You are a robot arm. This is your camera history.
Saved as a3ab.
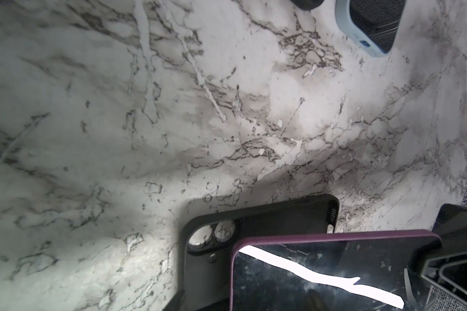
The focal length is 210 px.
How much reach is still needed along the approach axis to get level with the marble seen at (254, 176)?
2.9 inches
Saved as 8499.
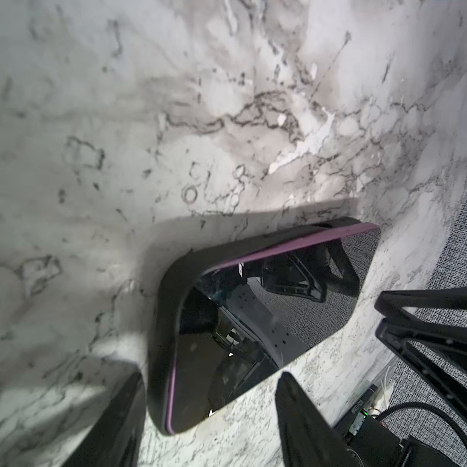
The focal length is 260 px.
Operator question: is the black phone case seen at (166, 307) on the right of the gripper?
nope
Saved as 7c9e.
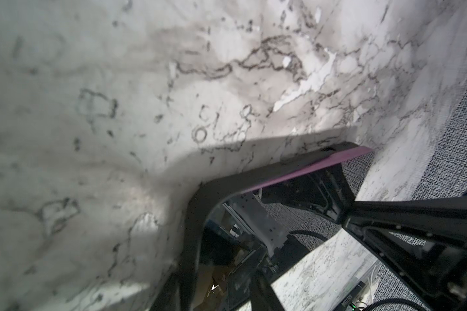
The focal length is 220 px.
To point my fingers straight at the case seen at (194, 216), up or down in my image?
up
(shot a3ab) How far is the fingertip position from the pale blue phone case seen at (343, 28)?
7.4 inches
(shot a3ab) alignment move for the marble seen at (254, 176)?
0.4 inches right, then 0.9 inches up
